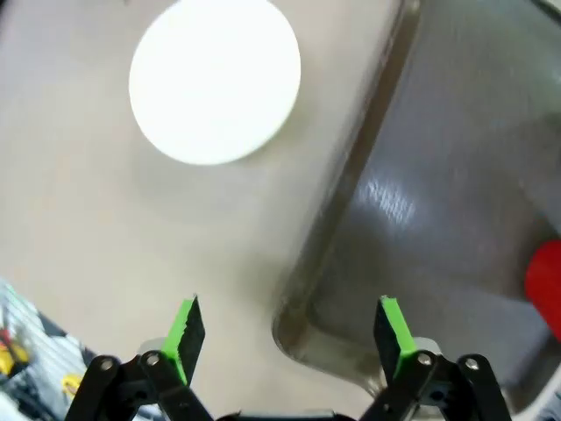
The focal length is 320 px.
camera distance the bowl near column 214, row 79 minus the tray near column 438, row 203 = -3.0 cm
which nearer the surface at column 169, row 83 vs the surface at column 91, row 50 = the surface at column 169, row 83
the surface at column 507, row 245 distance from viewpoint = 21.5 cm
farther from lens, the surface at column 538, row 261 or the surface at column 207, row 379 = the surface at column 207, row 379
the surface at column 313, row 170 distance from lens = 23.5 cm
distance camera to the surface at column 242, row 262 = 25.3 cm
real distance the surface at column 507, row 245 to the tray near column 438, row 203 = 7.6 cm
